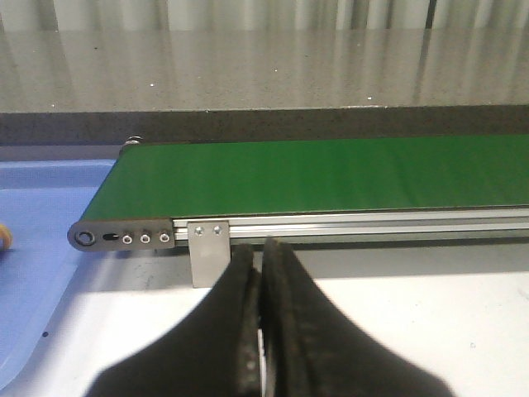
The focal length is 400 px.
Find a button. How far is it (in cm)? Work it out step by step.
Pixel: (4, 237)
Edge pixels: (6, 227), (6, 249)
Apparent size = 249 - 227 = 22 px
Physical size ≈ 2.2 cm
Distance from the camera = focal length × physical size / apparent size = 400 × 2.2 / 22 = 40.0 cm
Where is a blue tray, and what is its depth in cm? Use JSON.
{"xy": [40, 216], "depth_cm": 45.5}
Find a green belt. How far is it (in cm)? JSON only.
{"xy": [331, 170], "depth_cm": 39.6}
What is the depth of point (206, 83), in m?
0.600
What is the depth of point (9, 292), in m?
0.350
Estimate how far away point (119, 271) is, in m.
0.373
